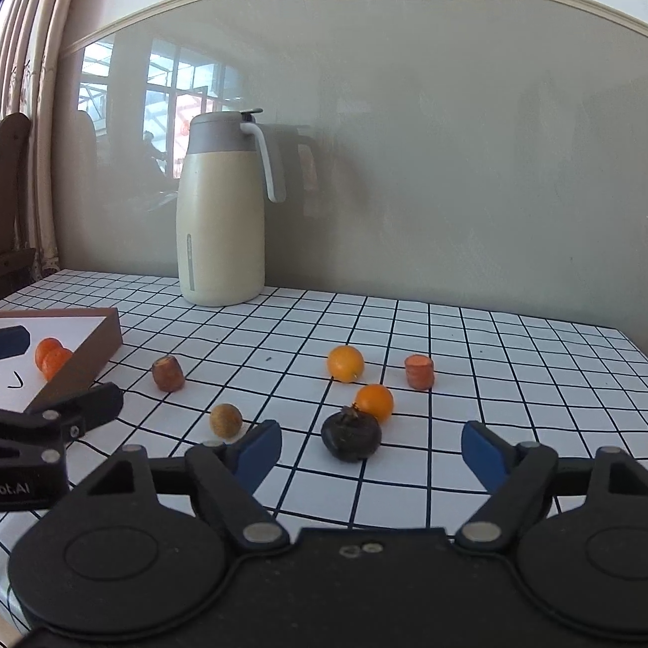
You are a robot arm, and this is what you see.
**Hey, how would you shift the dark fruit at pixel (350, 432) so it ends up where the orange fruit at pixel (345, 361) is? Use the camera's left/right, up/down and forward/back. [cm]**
1.0 cm left; 4.5 cm up; 8.6 cm forward

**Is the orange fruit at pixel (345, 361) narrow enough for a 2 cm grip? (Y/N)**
N

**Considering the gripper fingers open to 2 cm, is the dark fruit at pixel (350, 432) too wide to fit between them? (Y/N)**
Y

